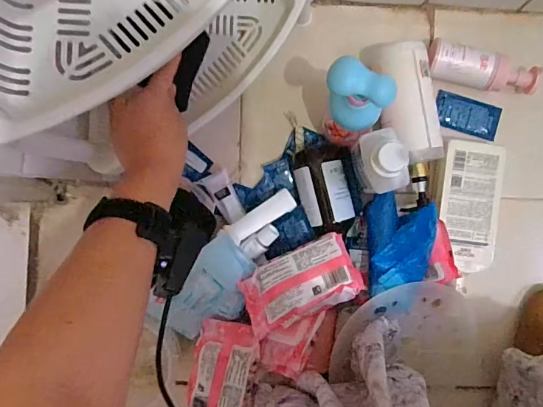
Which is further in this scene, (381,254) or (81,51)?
(381,254)

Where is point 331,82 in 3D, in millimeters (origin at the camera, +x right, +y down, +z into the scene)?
(66, -129, 439)

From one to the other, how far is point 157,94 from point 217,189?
8.52 inches

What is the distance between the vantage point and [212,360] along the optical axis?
0.60 m

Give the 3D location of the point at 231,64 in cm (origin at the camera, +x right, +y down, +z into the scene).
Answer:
(-5.5, -20.0, 60.7)

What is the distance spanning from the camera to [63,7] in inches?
15.91

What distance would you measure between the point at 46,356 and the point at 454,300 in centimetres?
51.7

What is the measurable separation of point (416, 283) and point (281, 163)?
0.883 ft

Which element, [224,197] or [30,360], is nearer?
[30,360]

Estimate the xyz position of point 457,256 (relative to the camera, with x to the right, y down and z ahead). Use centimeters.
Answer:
(27.9, 8.0, 59.5)

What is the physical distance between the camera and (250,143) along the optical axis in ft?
2.21

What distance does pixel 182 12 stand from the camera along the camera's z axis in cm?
39.4

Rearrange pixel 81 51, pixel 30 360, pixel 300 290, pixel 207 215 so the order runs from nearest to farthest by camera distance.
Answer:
pixel 30 360 < pixel 81 51 < pixel 300 290 < pixel 207 215

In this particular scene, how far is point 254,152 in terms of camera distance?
2.205 ft

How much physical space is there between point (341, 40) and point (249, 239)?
1.212 ft

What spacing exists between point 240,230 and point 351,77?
28.3 centimetres

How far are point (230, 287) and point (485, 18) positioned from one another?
1.949ft

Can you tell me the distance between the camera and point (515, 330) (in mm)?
612

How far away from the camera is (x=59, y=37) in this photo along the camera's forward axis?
15.89 inches

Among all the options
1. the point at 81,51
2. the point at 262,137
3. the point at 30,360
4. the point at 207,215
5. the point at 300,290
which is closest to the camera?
the point at 30,360

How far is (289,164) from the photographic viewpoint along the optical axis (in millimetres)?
644

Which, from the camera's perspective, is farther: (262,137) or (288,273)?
(262,137)

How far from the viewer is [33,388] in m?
0.27
